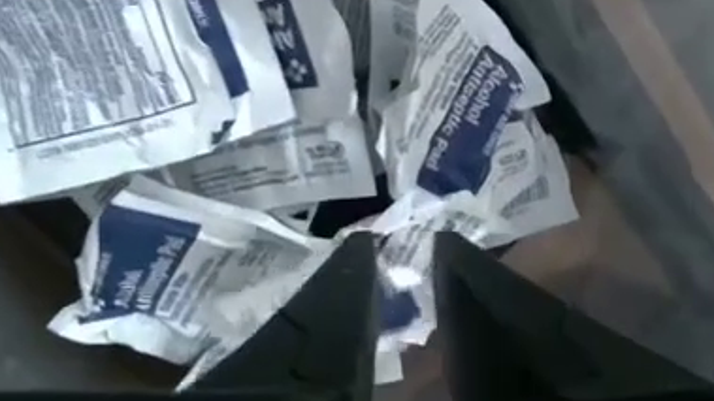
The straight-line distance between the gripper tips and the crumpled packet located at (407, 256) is 0.036 m.
